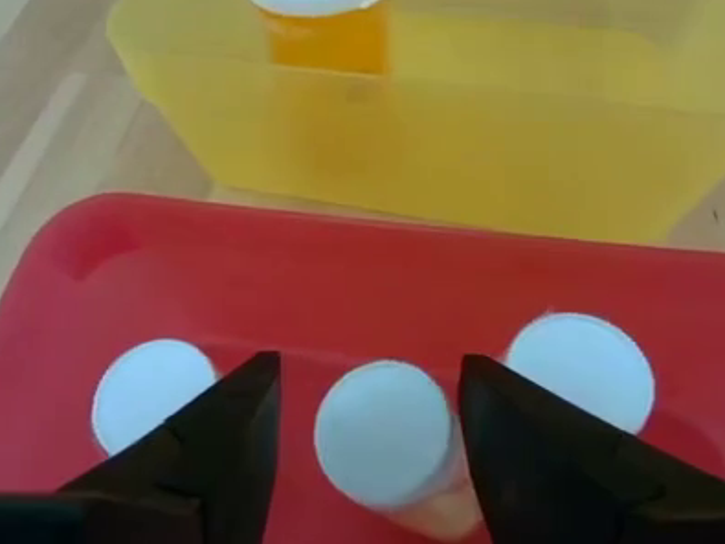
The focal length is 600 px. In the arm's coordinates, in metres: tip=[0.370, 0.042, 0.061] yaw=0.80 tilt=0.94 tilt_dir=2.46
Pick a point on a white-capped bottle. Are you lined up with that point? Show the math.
White-capped bottle: at (382, 432)
Going straight down, the gripper lands at: (374, 387)
Error right in the picture ~ 0.001 m
Error up in the picture ~ -0.009 m
Picture right, in the arm's axes = (cos(yaw), sin(yaw)) = (cos(0.80), sin(0.80)) = (0.697, 0.717)
Picture up, in the arm's axes = (-sin(yaw), cos(yaw)) = (-0.717, 0.697)
Move = error right * picture right + error up * picture up = 0.001 * (0.697, 0.717) + (-0.009) * (-0.717, 0.697) = (0.007, -0.006) m
Target = tip + move = (0.370, 0.042) + (0.007, -0.006) = (0.377, 0.036) m
Distance to move = sqrt(0.007**2 + (-0.006)**2) = 0.009 m
Lined up (within 0.02 m)? 0.009 < 0.02, so yes
